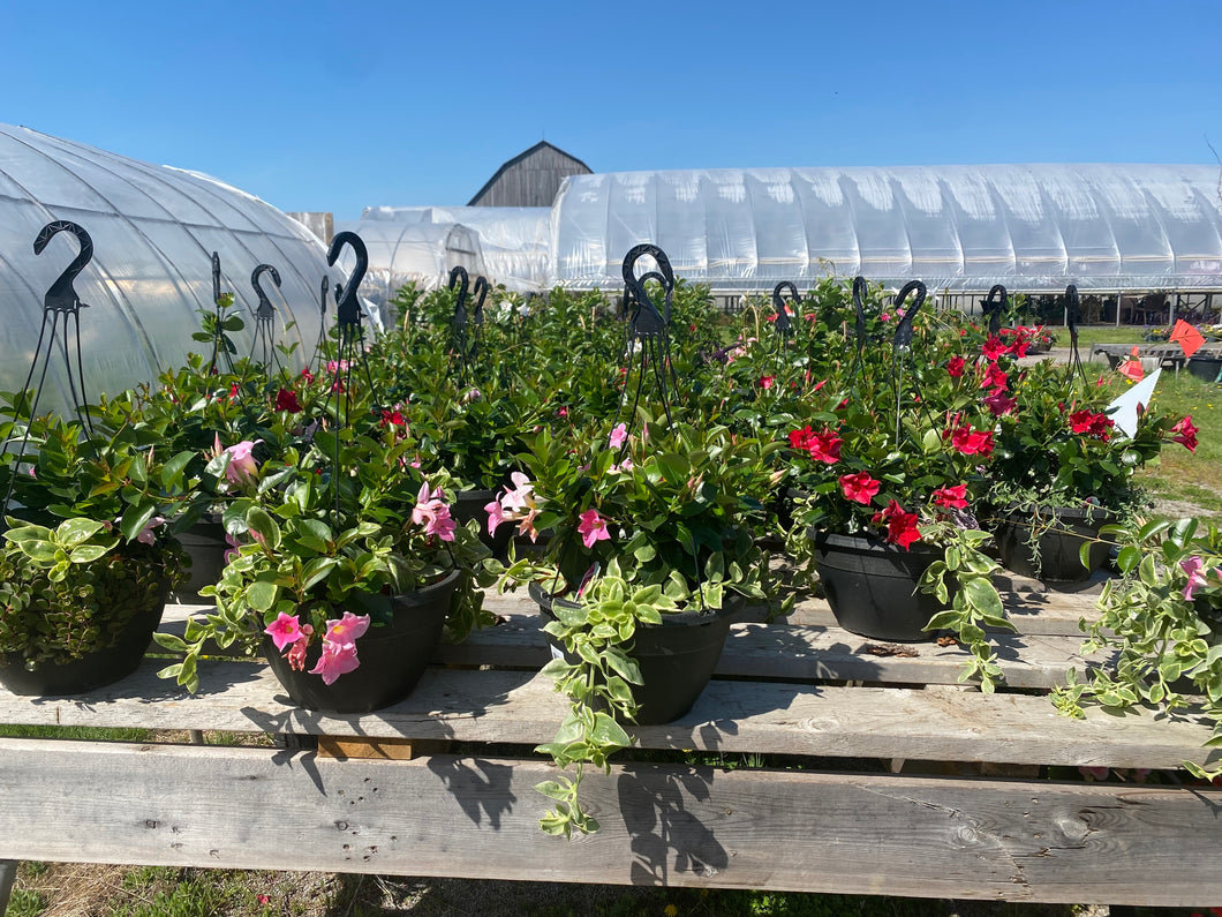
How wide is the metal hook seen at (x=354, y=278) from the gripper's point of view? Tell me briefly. 4cm wide.
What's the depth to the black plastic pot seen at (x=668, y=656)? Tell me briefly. About 121cm.
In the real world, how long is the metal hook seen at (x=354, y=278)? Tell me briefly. 12cm, roughly.
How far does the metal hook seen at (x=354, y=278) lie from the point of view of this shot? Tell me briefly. Roughly 121cm.
